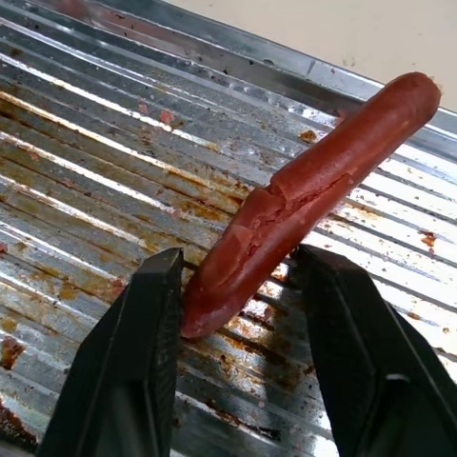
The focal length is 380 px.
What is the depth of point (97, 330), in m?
0.070
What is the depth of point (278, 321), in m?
0.102
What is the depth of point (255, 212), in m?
0.098
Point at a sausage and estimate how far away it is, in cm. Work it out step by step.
Position in the image: (308, 196)
Edge pixels: (184, 313), (422, 74)
Span in pixels = sqrt((422 - 184)^2 + (313 - 74)^2) = 337 px
True span ≈ 9.5 cm
Distance from the camera = focal length * true span / span in pixels = 380 * 9.5 / 337 = 10.7 cm
